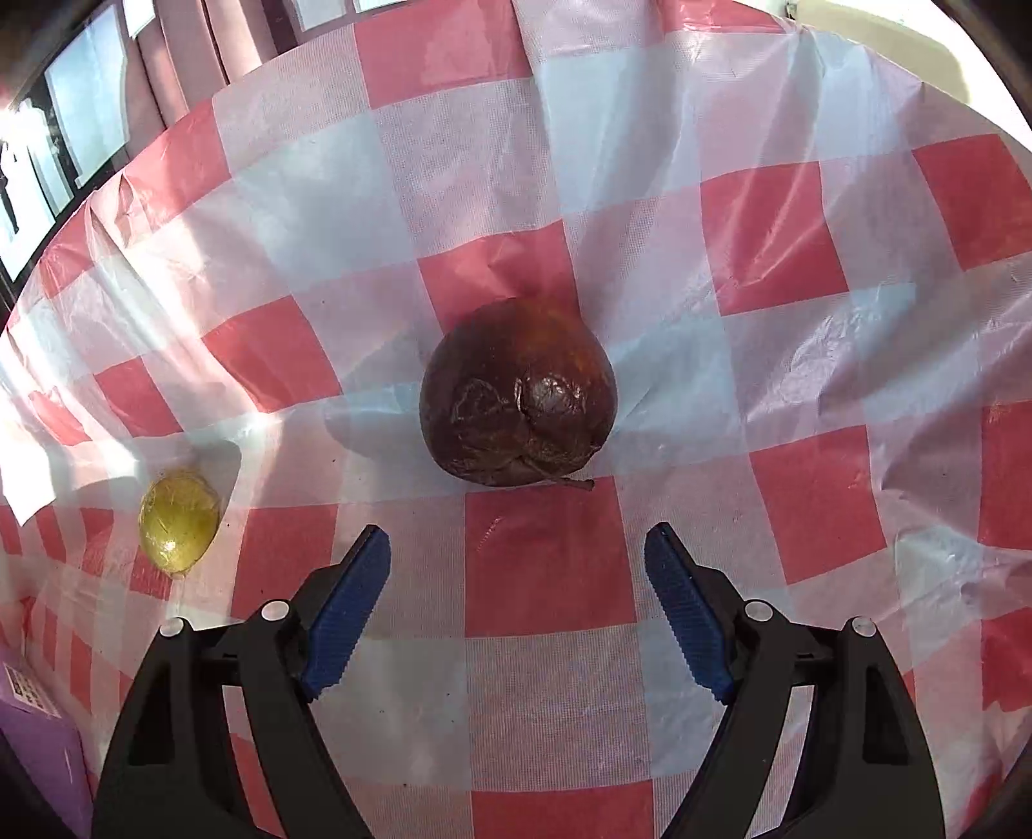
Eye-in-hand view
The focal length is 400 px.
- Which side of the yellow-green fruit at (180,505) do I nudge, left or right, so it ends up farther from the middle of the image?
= right
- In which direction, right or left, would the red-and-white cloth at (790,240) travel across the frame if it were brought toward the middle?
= left
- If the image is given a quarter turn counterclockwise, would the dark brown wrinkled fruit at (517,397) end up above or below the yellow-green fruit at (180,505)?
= above
